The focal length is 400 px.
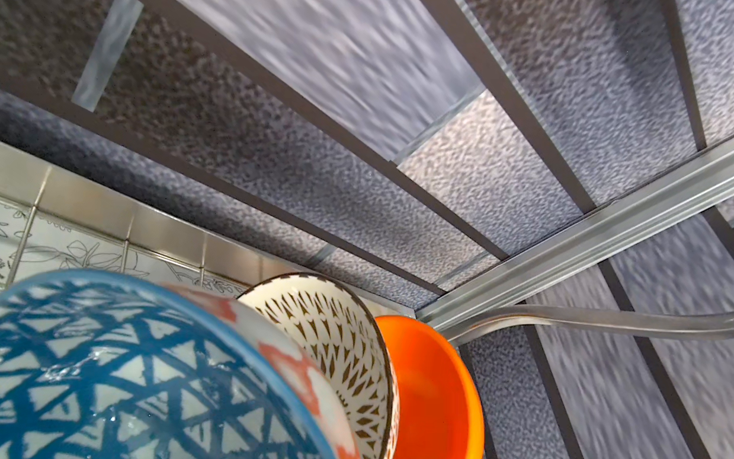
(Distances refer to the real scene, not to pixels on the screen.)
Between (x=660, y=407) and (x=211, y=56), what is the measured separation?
431 millimetres

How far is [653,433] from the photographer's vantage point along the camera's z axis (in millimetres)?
339

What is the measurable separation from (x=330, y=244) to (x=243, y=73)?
0.565 feet

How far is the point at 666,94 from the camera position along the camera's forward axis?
315mm

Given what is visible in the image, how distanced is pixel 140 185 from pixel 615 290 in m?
0.434

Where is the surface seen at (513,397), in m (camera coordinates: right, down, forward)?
(0.163, 0.176, 0.432)

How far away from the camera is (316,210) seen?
33.7 cm

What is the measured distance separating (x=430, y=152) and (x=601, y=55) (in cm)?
12.1

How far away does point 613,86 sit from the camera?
30.0cm

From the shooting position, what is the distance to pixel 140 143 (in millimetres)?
256

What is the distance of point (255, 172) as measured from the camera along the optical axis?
0.293 meters

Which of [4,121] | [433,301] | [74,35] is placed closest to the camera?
[74,35]

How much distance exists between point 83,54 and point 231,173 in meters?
0.103

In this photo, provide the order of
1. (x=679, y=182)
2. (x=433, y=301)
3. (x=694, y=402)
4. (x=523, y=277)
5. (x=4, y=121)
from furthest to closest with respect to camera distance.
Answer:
(x=433, y=301) > (x=523, y=277) > (x=679, y=182) > (x=694, y=402) > (x=4, y=121)

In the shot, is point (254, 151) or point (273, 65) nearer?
point (273, 65)

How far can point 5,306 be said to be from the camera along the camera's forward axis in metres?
0.090

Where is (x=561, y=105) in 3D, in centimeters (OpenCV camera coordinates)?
(14.0, -8.1, 30.5)

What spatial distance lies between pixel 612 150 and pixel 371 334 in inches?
11.73

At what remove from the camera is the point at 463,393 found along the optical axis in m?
0.187

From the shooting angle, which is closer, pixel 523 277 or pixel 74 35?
pixel 74 35

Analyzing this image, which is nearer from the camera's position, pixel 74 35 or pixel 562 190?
pixel 74 35

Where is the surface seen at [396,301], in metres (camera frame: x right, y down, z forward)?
(0.036, 0.085, 0.488)

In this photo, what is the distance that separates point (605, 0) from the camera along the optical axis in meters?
0.252
